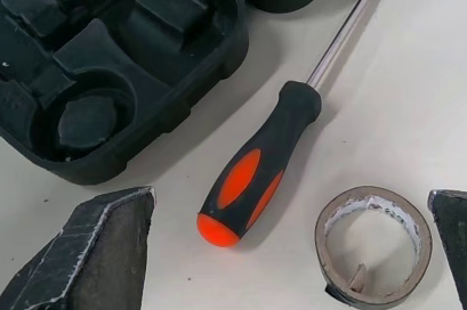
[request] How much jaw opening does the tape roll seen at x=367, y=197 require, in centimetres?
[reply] 4.6 centimetres
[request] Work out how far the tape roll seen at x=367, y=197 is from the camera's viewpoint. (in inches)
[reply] 7.6 inches
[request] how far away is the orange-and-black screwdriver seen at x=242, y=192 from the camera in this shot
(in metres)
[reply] 0.206 metres
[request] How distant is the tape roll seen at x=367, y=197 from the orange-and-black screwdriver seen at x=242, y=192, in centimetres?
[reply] 5.5 centimetres
